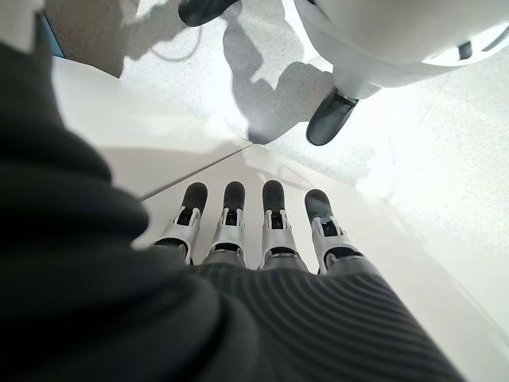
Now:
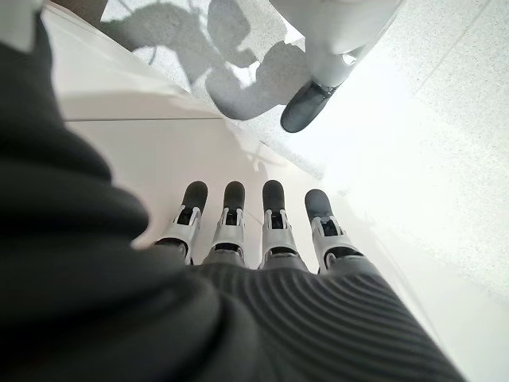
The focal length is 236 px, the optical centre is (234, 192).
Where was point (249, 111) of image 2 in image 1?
[273, 131]
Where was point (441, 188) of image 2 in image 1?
[488, 178]
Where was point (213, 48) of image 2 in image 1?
[230, 78]
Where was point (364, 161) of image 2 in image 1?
[401, 163]
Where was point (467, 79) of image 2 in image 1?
[493, 65]
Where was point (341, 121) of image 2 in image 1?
[369, 126]
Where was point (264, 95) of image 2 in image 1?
[286, 113]
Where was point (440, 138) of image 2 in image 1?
[477, 127]
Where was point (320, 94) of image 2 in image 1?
[345, 104]
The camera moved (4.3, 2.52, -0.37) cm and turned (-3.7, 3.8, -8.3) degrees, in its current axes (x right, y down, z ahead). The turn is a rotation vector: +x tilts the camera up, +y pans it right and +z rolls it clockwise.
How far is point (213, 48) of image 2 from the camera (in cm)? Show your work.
In image 1: (230, 78)
Lens distortion: small
Corrected for the turn = (230, 78) rotated by (3.7, -3.8, 8.3) degrees = (232, 58)
Disparity in x = 232 - 213 = 19 px
Pixels from centre = 232 - 234 = -2 px
Depth = (focal length * move right - pixels from centre * move ahead) / disparity = (236 * 4.3 - (-2) * (-0.37)) / 19 = (1014.8 - 0.74) / 19 = 1014.06 / 19 = 53.4 cm
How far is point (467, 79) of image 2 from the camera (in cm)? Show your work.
In image 1: (493, 65)
Lens distortion: too large to triangulate
Depth by eye: about 49.4 cm
